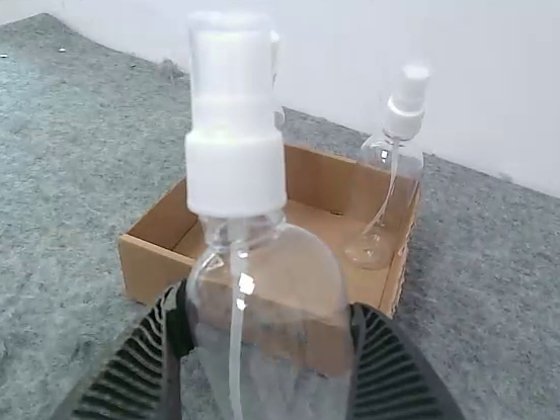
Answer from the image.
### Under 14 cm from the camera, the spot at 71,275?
no

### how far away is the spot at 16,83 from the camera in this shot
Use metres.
The spot at 16,83 sits about 0.517 m away.

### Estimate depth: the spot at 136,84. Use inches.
21.2 in or so.

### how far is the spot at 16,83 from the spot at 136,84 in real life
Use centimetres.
Somewhere around 12.8 cm.

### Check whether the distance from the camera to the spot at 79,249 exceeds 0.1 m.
yes

